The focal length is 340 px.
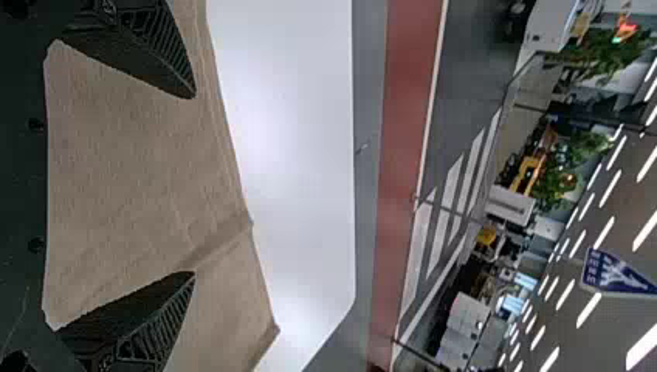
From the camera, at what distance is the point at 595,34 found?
23.196ft

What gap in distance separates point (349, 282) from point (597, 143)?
13.79 metres

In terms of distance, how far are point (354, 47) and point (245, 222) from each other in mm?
1659

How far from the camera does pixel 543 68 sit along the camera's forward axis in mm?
7711

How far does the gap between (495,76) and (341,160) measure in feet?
17.10

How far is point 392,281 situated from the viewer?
4161mm

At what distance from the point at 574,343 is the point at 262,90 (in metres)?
8.03

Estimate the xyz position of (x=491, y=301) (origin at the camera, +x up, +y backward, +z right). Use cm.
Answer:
(-307.9, -877.5, 429.8)

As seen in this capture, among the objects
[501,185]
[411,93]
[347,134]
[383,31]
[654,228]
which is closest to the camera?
[347,134]

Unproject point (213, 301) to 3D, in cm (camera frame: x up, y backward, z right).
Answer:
(-13.1, -37.3, -12.9)

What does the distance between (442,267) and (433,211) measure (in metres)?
2.54

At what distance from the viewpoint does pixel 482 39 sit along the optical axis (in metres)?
3.75

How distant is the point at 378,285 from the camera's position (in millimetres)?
3724

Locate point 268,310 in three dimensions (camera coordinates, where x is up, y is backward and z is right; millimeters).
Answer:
(-179, -474, -85)

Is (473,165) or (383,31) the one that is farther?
(473,165)

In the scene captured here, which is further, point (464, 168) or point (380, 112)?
point (464, 168)

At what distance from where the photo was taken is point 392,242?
3.61 meters

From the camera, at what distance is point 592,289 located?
2477 mm

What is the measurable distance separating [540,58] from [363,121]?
691.0 centimetres

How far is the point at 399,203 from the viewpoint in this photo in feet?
10.91

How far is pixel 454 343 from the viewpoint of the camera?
311.58 inches

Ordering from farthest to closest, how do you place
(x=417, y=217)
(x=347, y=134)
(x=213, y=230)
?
1. (x=417, y=217)
2. (x=347, y=134)
3. (x=213, y=230)

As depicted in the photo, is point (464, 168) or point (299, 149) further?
point (464, 168)
